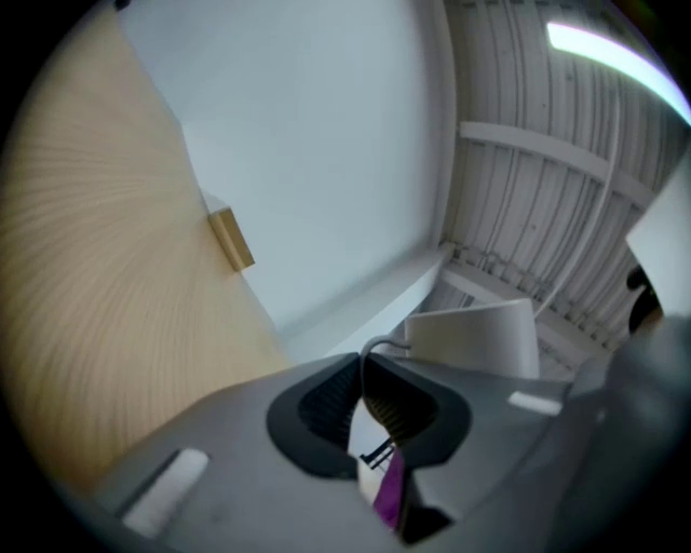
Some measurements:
Give the depth of the block seen at (231, 240) relative to the camera. Report lengths in metres.
Approximately 0.48m.

What's the camera depth reading for the spot at (500, 238), in metres?
Approximately 1.41m.

Quick check: how far is the spot at (499, 235) from the block seen at (231, 240), in metres?
2.23m

Depth-wise, which is further back, the spot at (479, 270) or the spot at (450, 178)?
The spot at (479, 270) is the more distant one.

What's the depth of the spot at (499, 235) in this frame, in metres?
The spot at (499, 235) sits about 1.41m away.

Nearer to camera: the spot at (465, 288), or the spot at (320, 238)?
The spot at (320, 238).

Does the gap between the lens and the spot at (495, 177) exceed 0.5m? Reply YES or NO.
YES

